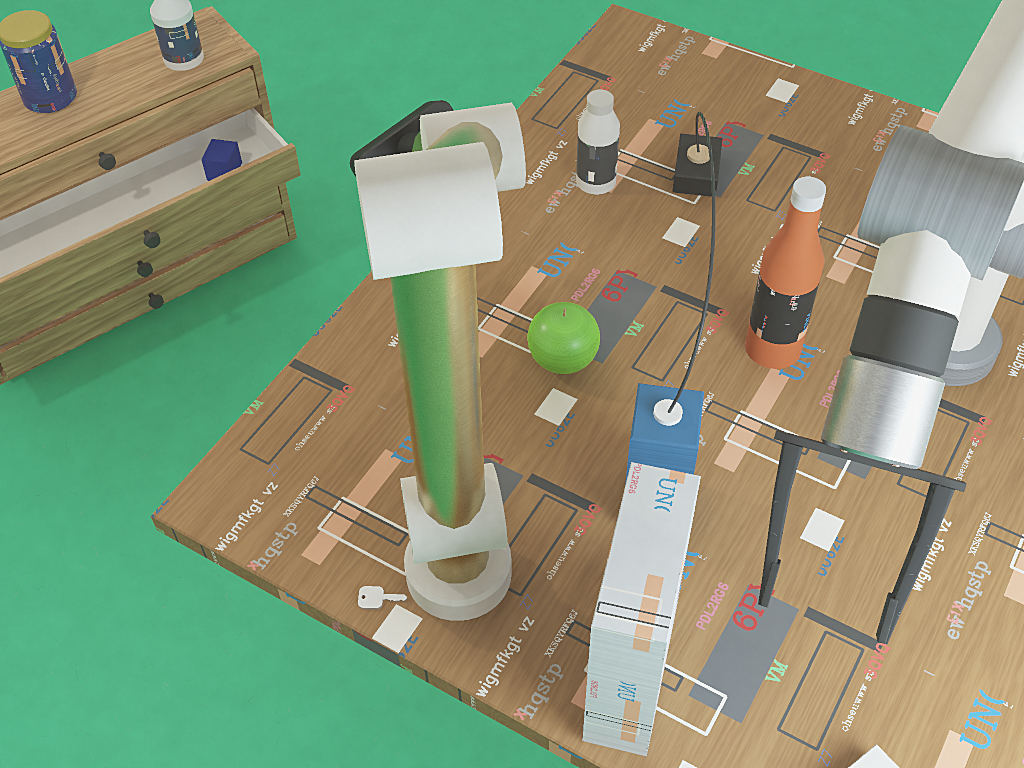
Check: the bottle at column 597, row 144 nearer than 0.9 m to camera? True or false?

false

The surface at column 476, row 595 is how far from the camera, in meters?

approximately 1.141 m

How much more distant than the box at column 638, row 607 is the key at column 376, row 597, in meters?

approximately 0.244 m

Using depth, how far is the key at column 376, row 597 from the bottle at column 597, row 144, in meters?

approximately 0.589 m

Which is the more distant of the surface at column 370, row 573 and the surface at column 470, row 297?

the surface at column 370, row 573

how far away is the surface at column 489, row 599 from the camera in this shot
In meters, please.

approximately 1.149 m

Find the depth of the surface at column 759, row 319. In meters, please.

approximately 1.301 m

